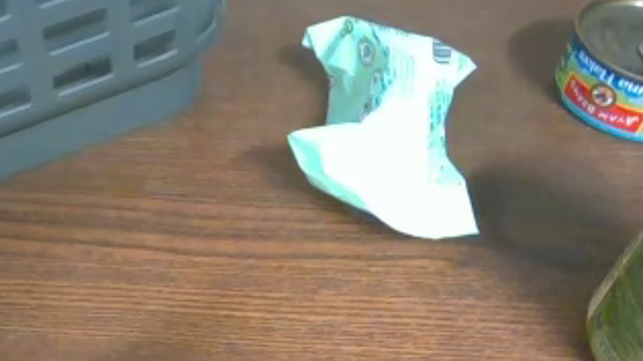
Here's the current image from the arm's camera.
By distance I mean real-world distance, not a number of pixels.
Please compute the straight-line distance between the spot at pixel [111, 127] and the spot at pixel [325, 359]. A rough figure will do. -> approx. 15 cm
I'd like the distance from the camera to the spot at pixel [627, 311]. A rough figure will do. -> approx. 23 cm
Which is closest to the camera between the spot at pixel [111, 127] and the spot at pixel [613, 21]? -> the spot at pixel [111, 127]
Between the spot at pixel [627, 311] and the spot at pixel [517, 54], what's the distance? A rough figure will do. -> approx. 19 cm
